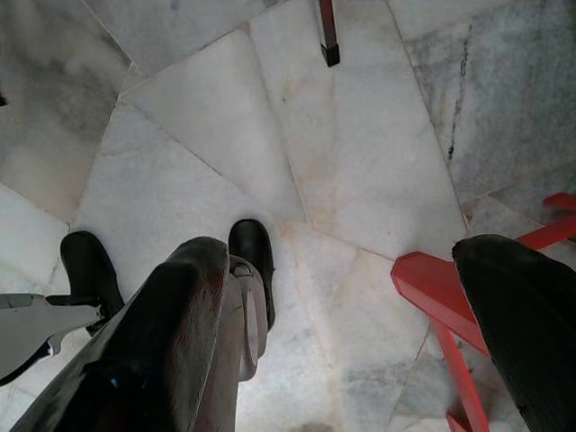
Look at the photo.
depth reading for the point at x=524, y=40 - 0.594 metres
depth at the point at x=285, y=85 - 0.588 metres
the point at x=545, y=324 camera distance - 0.066 metres
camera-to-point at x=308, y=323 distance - 0.644 metres
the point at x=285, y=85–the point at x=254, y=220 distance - 0.228 metres
